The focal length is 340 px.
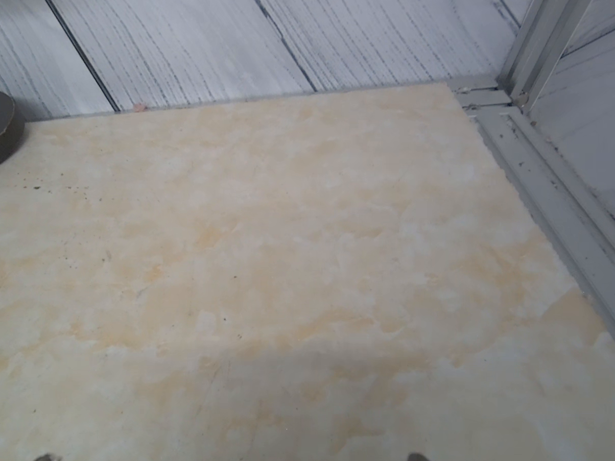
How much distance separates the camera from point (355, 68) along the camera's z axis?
400 millimetres

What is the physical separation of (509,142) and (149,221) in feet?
0.987

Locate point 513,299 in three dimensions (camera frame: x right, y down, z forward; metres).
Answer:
(0.115, 0.039, 0.229)

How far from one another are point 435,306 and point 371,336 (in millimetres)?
44

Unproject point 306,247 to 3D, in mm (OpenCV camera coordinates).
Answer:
(-3, 12, 244)

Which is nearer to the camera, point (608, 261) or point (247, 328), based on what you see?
point (247, 328)

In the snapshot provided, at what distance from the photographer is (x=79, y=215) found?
249mm

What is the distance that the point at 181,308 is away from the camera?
20.4 cm

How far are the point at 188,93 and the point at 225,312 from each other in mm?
275

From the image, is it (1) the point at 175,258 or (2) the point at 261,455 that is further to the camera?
(1) the point at 175,258

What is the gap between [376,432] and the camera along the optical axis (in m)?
0.173

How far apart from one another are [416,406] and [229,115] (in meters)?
0.283

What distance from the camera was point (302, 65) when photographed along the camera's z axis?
388mm

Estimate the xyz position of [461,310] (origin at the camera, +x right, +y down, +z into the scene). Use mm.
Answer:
(86, 45, 222)

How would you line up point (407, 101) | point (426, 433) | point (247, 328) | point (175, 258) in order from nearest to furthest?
point (426, 433) → point (247, 328) → point (175, 258) → point (407, 101)

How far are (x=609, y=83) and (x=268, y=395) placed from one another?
1.145 feet

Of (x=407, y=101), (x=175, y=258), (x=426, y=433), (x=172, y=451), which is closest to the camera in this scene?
(x=172, y=451)

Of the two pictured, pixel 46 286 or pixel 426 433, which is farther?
pixel 46 286

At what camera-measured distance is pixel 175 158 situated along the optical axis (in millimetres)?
299

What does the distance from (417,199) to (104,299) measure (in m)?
0.233

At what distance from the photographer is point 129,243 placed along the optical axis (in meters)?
0.234

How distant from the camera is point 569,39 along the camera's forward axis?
1.205ft

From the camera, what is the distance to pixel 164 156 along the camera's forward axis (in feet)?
0.985
